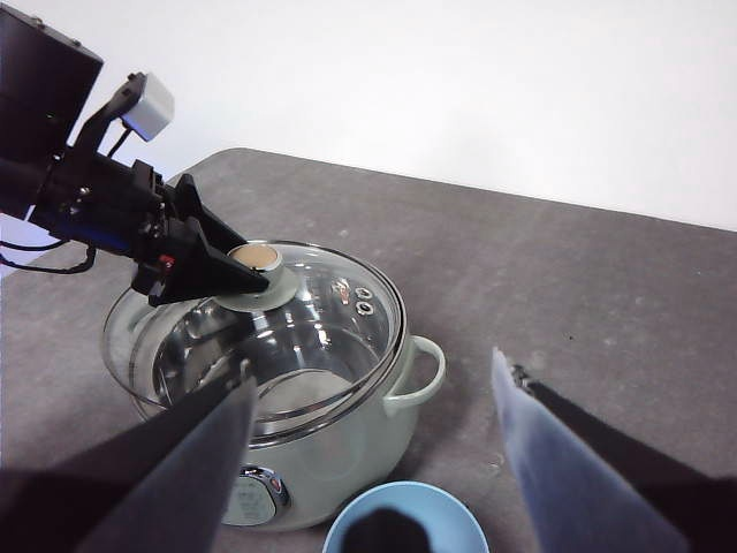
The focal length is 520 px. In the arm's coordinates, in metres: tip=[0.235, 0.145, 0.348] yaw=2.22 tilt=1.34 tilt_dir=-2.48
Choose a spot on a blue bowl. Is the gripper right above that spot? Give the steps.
Blue bowl: pixel (449, 523)
Going straight down, the gripper lands: below the picture
Gap right in the picture ≈ 0.041 m
Gap up in the picture ≈ 0.127 m
Picture right, in the arm's axes = (cos(yaw), sin(yaw)) = (cos(2.22), sin(2.22)) = (-0.605, 0.797)
Picture up, in the arm's axes = (-sin(yaw), cos(yaw)) = (-0.797, -0.605)
Move = gap right × picture right + gap up × picture up = 0.041 × (-0.605, 0.797) + 0.127 × (-0.797, -0.605) = (-0.126, -0.044) m
Goal = tip + move = (0.235, 0.145) + (-0.126, -0.044) = (0.109, 0.101) m
Distance to move = √((-0.126)² + (-0.044)²) = 0.133 m
Lined up (within 0.02 m)? 0.133 ≥ 0.02, so no
